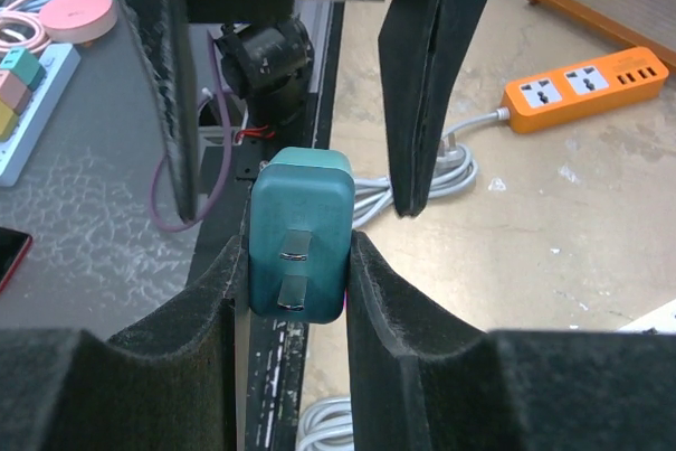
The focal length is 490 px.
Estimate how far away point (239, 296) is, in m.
0.103
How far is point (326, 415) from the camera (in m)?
0.409
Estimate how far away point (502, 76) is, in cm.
56.5
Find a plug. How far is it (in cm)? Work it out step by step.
Position in the image: (304, 188)
Edge pixels: (249, 230), (349, 239)
Span in the image = sqrt((349 - 249)^2 + (239 - 230)^2) = 100 px
Actual span ≈ 2.6 cm
Depth = focal length * actual span / span in the image = 490 * 2.6 / 100 = 12.7 cm
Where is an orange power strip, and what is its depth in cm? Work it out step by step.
Position in the image: (617, 81)
Edge pixels: (509, 110), (665, 66)
Span in the image = sqrt((665 - 509)^2 + (110 - 66)^2) = 162 px
Actual span ≈ 16.4 cm
Depth = focal length * actual span / span in the image = 490 * 16.4 / 162 = 49.6 cm
